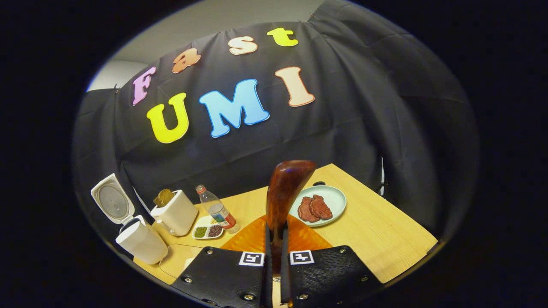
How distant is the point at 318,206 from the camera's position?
388 mm

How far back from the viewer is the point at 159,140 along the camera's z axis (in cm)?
65.6

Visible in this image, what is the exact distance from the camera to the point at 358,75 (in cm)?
53.5

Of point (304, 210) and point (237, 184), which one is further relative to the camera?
point (237, 184)

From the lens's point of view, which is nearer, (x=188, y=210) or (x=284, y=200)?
(x=284, y=200)

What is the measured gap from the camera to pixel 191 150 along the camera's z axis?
2.329 feet

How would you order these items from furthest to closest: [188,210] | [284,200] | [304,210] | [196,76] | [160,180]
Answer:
[160,180] → [196,76] → [188,210] → [304,210] → [284,200]

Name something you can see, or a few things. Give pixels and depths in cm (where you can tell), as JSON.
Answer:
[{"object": "plate", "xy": [332, 201], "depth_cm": 40.0}, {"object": "tabletop", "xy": [385, 231]}, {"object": "rice cooker", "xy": [138, 242]}]

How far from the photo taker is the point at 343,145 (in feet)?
2.43

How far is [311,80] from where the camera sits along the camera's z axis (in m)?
0.68

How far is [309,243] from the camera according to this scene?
0.08 m

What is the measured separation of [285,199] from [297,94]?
752mm

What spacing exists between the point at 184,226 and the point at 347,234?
61.6cm

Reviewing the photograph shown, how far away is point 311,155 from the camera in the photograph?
0.78 m

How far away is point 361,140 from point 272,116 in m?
0.52

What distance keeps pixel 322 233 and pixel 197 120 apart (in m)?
0.84

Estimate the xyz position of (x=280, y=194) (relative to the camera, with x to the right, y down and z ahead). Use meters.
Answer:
(0.003, 0.029, 0.088)

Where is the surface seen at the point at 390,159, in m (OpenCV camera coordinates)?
(0.557, 0.018, 0.497)
